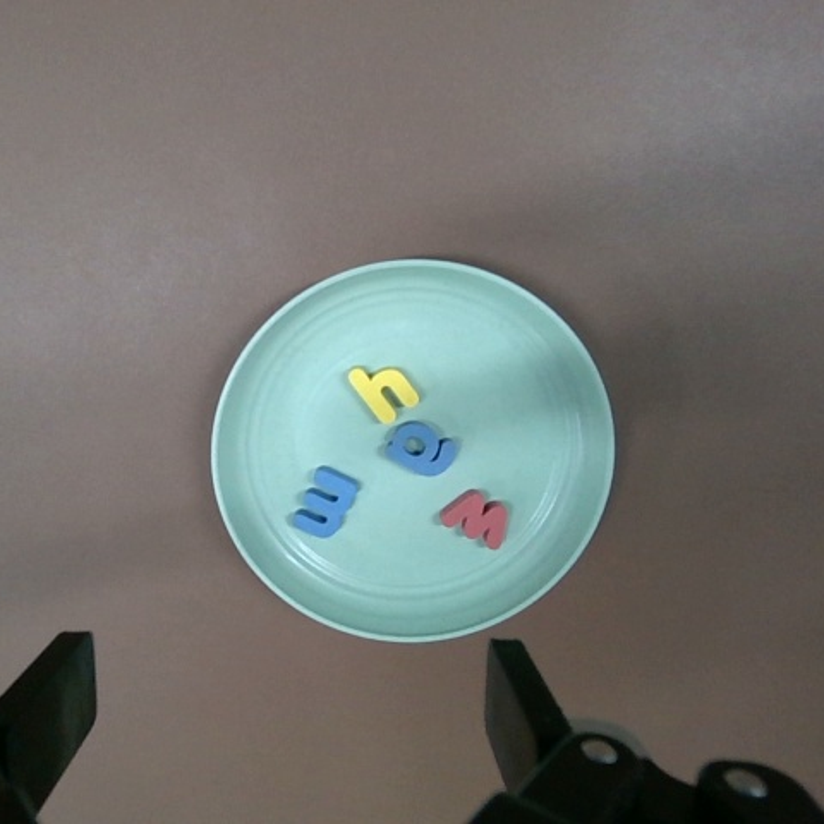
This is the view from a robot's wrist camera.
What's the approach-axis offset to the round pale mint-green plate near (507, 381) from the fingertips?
approximately 181 millimeters
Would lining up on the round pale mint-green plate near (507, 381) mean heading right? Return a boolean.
true
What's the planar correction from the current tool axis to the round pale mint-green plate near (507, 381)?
98 millimeters to the right, then 66 millimeters up
